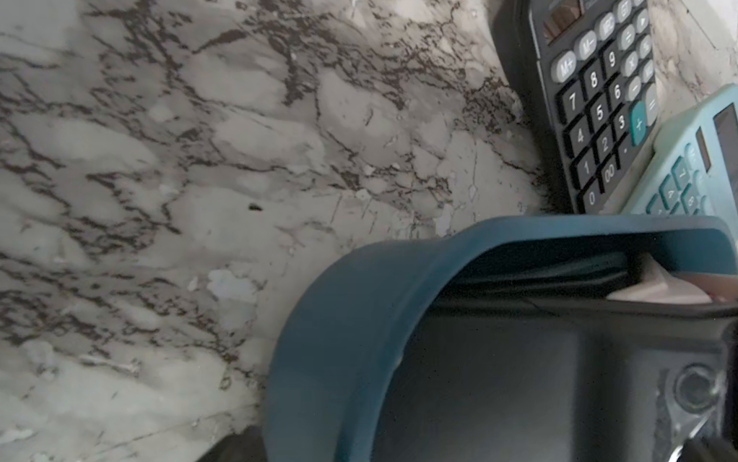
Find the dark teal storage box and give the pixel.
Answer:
(341, 343)

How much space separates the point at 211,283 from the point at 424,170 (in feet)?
0.27

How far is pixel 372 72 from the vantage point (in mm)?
170

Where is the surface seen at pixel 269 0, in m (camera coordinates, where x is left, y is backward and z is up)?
(0.028, -0.149, 0.065)

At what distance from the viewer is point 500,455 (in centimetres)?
12.2

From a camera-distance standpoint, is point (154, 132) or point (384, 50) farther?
point (384, 50)

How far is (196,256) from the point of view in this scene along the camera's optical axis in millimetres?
144

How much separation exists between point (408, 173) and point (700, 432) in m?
0.12

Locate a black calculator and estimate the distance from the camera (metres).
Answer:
[519,418], 0.122 metres

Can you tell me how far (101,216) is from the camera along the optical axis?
0.13m

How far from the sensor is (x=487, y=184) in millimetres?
205

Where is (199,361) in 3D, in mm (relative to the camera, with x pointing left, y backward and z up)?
(43, -147, -32)

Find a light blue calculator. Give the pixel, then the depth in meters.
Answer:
(707, 162), 0.281 meters

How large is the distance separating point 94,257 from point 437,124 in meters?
0.12

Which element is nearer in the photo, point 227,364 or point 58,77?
point 58,77

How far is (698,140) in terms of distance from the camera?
0.27 metres

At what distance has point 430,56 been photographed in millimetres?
183

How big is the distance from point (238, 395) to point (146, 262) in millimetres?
44

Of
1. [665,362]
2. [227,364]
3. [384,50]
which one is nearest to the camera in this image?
[665,362]

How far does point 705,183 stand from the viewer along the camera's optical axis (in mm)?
285
